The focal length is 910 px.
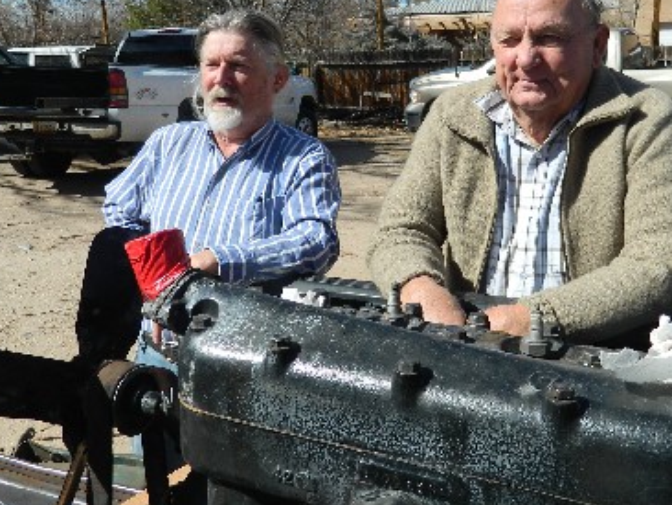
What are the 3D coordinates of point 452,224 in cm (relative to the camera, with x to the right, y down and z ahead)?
(30, -7, 232)

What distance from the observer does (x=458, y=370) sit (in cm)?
101

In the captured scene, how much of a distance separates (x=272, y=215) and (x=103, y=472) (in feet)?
5.05

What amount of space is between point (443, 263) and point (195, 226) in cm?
82

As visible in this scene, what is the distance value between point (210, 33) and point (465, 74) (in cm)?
1268

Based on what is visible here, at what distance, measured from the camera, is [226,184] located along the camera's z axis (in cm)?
274

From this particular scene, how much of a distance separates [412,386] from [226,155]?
1.89 m

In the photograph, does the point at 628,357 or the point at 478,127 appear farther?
the point at 478,127

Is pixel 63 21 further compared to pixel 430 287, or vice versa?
pixel 63 21

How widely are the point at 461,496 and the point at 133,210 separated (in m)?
2.02

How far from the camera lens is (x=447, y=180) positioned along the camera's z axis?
2325 millimetres

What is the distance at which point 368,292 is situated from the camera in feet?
7.36

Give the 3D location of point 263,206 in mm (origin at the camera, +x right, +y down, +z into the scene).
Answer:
(-211, -135, 2682)

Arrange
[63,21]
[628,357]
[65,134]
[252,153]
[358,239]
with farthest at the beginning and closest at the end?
1. [63,21]
2. [65,134]
3. [358,239]
4. [252,153]
5. [628,357]

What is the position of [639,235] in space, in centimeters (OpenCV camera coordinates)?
(68, -4, 203)

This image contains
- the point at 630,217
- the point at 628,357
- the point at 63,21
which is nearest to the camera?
the point at 628,357

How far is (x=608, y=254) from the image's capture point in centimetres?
215

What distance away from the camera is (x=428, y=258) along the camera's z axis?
2193 mm

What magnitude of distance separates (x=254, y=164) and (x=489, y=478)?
1892 millimetres

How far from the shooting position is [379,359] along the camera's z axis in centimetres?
105

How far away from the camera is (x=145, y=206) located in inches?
111

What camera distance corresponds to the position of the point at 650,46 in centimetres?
1793
